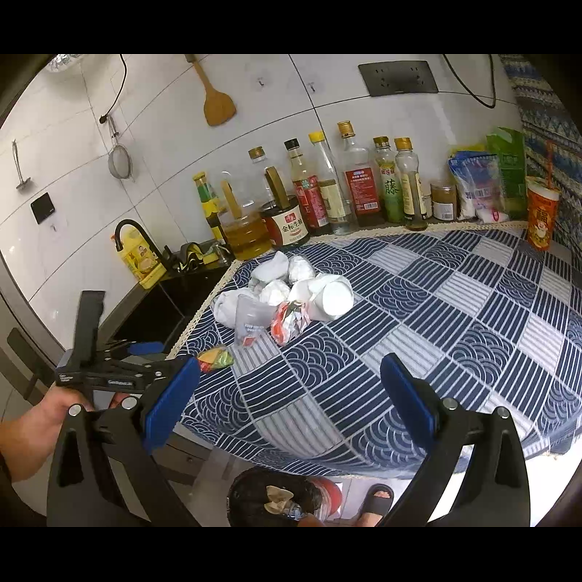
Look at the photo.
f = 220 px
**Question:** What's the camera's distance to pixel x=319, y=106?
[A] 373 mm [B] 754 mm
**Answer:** A

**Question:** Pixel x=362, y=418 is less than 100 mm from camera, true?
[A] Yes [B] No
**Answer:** B

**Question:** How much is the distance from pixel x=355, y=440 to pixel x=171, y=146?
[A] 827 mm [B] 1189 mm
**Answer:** A

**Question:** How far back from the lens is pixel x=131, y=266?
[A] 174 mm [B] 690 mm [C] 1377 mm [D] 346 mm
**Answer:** B

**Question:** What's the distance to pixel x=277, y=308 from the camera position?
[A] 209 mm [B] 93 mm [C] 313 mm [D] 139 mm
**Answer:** C

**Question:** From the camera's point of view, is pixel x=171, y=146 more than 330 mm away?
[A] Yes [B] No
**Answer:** A

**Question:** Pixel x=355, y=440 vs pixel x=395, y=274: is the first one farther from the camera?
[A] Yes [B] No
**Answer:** B

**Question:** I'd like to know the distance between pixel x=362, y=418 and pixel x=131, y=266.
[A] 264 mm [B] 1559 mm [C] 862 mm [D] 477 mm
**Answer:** C

